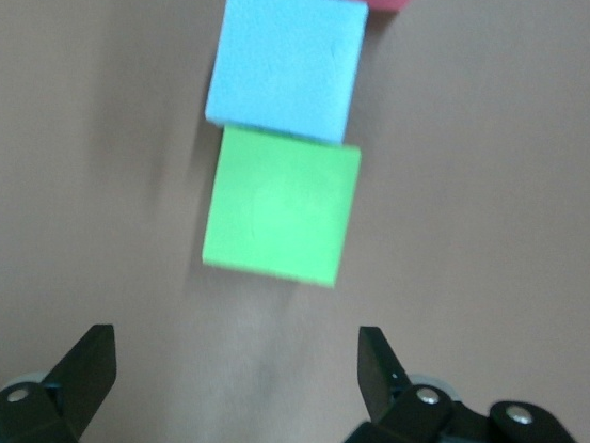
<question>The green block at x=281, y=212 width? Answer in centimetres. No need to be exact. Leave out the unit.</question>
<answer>6</answer>
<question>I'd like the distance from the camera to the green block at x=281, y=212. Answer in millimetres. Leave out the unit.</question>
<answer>181</answer>
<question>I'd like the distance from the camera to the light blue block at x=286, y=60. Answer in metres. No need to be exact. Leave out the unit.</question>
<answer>0.17</answer>
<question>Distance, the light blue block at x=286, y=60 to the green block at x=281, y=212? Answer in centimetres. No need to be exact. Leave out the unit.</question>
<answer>7</answer>
